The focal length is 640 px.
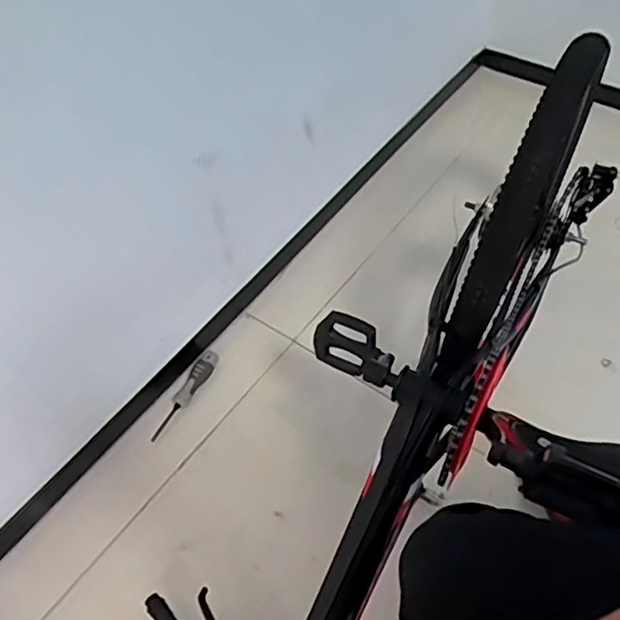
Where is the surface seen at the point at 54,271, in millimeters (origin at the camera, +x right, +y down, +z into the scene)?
(-423, -64, 1066)

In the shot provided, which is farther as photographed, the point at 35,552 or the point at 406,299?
the point at 406,299

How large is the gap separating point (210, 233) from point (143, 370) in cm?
28.4

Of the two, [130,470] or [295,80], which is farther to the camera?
[295,80]

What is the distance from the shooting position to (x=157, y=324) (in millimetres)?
1166

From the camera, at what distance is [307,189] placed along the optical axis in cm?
130.3

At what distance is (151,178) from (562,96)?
2.357ft

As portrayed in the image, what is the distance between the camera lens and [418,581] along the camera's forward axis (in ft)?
1.629

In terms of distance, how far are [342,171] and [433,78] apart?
9.71 inches

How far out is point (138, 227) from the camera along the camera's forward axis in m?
1.149

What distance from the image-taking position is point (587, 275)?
1.177 m

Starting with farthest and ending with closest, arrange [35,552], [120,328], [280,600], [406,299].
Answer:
1. [406,299]
2. [120,328]
3. [35,552]
4. [280,600]

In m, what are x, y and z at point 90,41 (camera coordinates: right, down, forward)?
(-0.404, -0.495, 1.183)

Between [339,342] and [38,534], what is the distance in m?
0.588

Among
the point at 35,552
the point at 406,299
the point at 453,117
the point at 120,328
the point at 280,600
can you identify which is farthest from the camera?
the point at 453,117

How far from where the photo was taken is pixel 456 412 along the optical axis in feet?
2.369

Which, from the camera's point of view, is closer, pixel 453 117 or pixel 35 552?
pixel 35 552

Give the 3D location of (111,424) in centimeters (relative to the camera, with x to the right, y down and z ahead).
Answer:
(-35.5, 20.5, 115.1)

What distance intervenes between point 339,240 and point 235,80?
380 millimetres

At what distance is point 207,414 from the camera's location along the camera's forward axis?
1.146 meters

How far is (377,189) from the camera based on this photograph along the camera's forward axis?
134.1 centimetres

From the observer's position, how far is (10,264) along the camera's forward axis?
1.020 metres

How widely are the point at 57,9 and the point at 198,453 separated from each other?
87.3 centimetres
